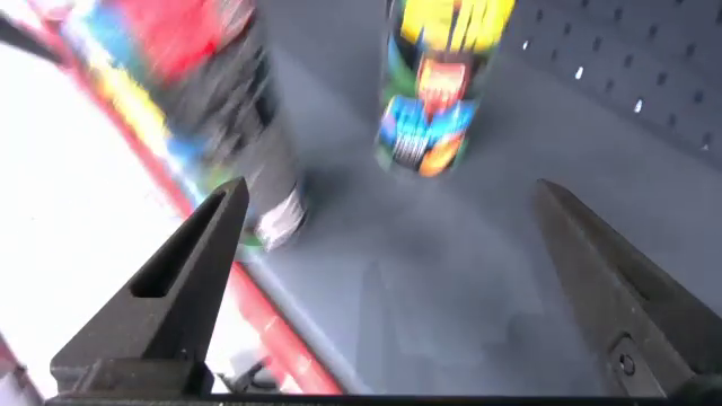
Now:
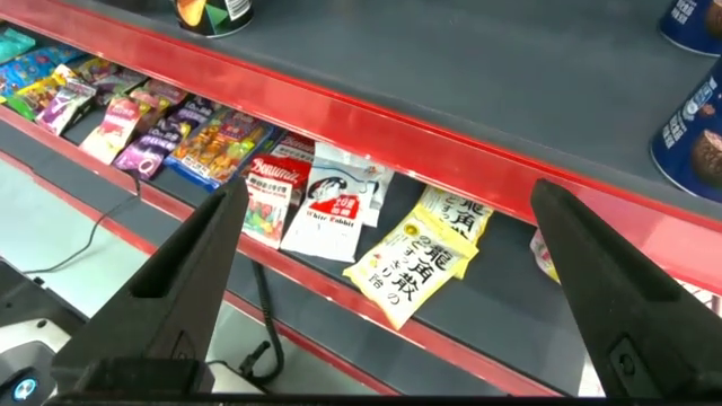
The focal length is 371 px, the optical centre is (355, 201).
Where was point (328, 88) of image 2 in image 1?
out of view
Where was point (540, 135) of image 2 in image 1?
out of view
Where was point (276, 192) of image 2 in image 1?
hidden
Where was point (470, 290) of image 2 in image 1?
out of view
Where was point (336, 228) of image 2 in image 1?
hidden
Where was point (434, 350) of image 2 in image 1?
out of view
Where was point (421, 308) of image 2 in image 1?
out of view
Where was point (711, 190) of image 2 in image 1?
out of view
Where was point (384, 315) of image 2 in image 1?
out of view
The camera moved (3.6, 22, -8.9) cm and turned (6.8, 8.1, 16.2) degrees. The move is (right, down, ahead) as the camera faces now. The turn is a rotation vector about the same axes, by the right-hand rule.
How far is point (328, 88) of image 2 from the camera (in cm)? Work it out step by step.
In image 1: out of view, so can't triangulate
Estimated depth ≈ 26.6 cm
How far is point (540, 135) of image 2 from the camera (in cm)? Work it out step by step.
In image 1: out of view, so can't triangulate
Estimated depth ≈ 22.4 cm
